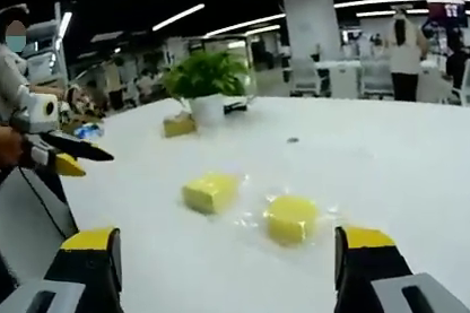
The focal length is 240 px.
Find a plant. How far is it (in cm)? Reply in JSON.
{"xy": [206, 74], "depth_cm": 93.4}
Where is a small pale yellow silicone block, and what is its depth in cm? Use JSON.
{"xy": [208, 194], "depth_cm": 41.3}
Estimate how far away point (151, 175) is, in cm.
62.0
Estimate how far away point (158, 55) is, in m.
5.279
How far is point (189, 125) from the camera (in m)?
0.953
